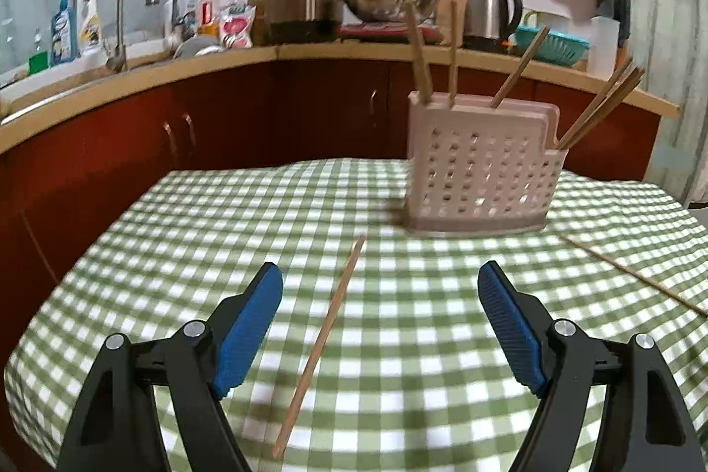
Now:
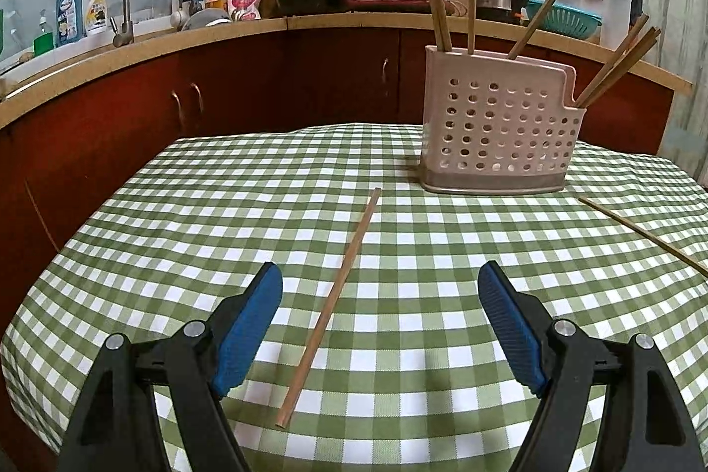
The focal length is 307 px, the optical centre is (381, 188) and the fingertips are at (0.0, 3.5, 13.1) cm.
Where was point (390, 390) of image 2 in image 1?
[372, 428]
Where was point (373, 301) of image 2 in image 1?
[356, 348]
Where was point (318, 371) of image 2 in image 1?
[307, 410]
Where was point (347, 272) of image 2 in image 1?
[333, 319]
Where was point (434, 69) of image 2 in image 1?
[416, 121]
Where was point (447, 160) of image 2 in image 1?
[429, 206]
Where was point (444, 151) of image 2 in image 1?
[426, 198]
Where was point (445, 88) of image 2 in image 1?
[427, 139]
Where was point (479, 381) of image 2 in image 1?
[453, 421]
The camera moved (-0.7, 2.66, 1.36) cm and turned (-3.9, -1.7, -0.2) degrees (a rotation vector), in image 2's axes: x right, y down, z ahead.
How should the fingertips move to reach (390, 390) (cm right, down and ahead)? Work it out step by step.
Match in image 1: (372, 428)
Lens distortion: too large to triangulate
Depth ≈ 14.3 cm
Right of the camera ≈ 0.5 cm
Down from the camera ≈ 11.2 cm
Offset = (right, down, depth) - fingertips = (0.5, 11.2, 14.3) - (0.0, 3.5, 13.1) = (0.5, 7.7, 1.2) cm
Would the fingertips close on that exact spot? no
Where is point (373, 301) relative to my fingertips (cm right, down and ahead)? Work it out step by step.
Match in image 1: (356, 348)
Lens distortion: too large to triangulate
Depth ≈ 19.9 cm
Right of the camera ≈ -0.6 cm
Down from the camera ≈ 7.7 cm
Offset = (right, down, depth) - fingertips = (-0.6, 7.7, 19.9) - (0.0, 3.5, 13.1) = (-0.6, 4.2, 6.8) cm
Would the fingertips close on that exact spot? no
